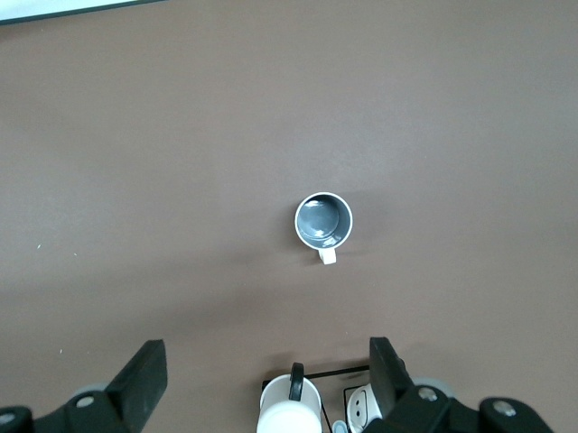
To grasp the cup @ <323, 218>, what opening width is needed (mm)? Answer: ~97 millimeters
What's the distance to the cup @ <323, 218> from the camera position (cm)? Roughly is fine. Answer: ~59 centimeters
